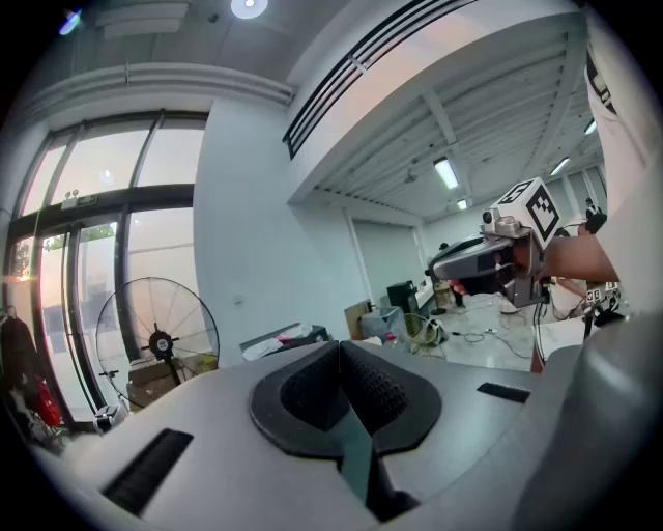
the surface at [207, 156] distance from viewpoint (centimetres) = 138.7
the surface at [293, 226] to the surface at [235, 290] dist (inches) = 43.9
